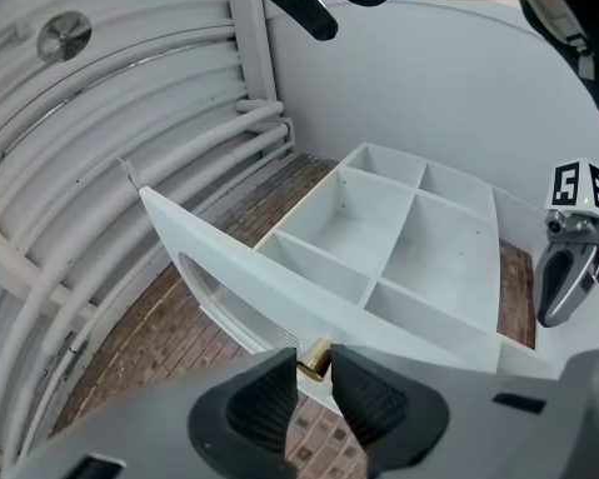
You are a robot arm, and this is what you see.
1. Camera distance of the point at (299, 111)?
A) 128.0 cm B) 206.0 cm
A
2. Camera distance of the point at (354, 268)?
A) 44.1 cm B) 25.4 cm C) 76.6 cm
A
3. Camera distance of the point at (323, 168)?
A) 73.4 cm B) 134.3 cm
B
